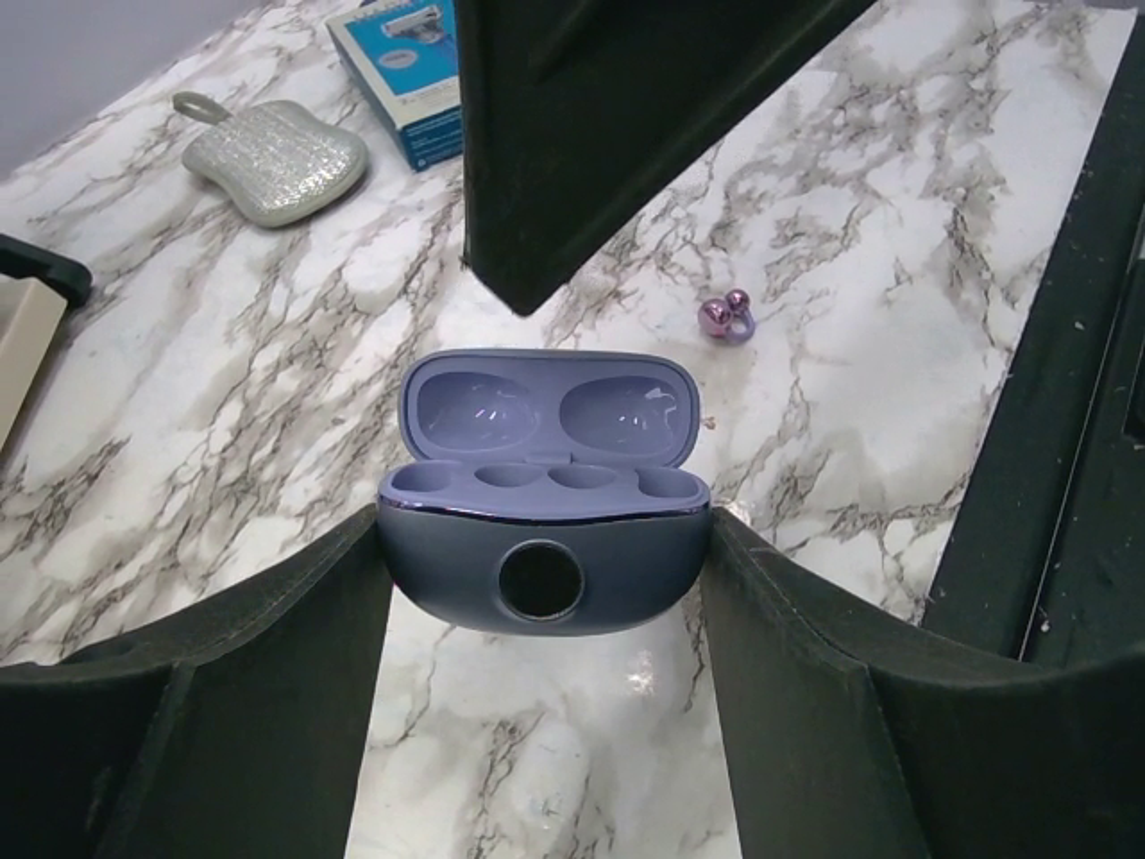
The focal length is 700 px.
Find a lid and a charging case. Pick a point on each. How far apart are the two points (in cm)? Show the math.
Lid: pixel (542, 407), depth ~ 14.0 cm
Charging case: pixel (542, 518), depth ~ 12.0 cm
Difference across the image ~ 2.0 cm
Depth difference = 14.0 - 12.0 = 2.0 cm
Distance = sqrt(difference across the image**2 + depth difference**2) = sqrt(2.0**2 + 2.0**2) = 2.8 cm
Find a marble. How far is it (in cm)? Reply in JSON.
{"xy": [212, 421], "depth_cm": 36.4}
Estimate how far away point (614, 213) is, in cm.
10.8
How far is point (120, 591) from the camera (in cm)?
31.4
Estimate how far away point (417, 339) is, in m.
0.376
